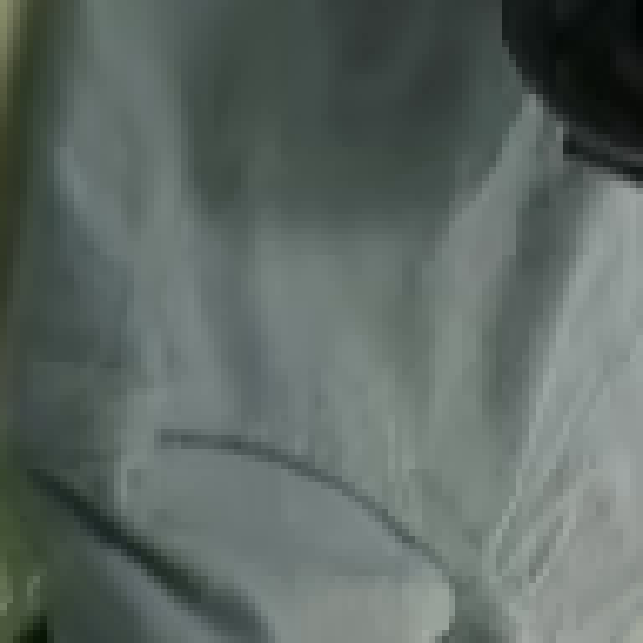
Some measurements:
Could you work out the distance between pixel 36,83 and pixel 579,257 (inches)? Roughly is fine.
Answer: approx 8in
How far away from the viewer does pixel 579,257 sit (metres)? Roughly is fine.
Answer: It's roughly 0.38m from the lens.
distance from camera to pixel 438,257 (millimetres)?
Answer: Close to 332mm.
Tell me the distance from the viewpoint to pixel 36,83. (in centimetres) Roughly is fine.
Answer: About 20cm from the camera.
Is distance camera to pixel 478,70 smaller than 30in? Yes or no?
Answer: Yes
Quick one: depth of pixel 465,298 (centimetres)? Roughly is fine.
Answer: It's about 35cm away.
